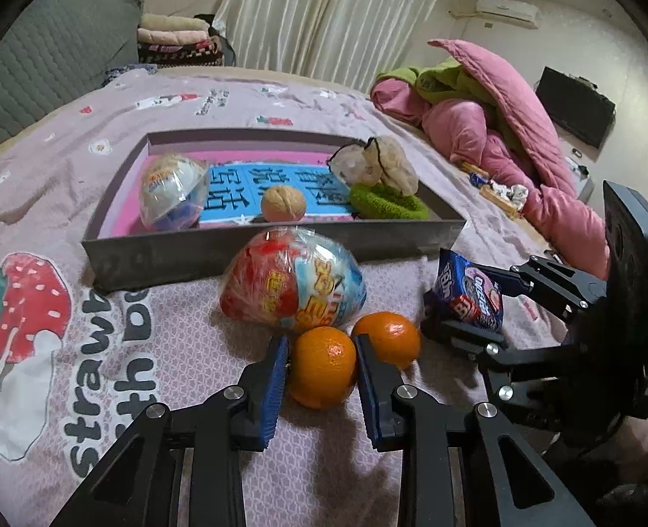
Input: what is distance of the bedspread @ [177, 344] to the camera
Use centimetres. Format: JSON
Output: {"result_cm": 11.8}
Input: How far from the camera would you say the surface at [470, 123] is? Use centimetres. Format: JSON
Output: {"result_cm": 55.6}
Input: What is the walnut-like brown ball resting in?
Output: The grey tray
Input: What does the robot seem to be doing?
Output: Probably picking up items on the bed
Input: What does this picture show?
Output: Black robot grippers reach over a bed with a patterned sheet, where two orange fruits, wrapped items and a grey tray holding several small objects are laid out.
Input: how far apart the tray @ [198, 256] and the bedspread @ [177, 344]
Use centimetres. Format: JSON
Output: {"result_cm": 5.0}
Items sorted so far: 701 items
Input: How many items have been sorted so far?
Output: 701 items
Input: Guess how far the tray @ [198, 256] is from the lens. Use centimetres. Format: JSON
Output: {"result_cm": 13.8}
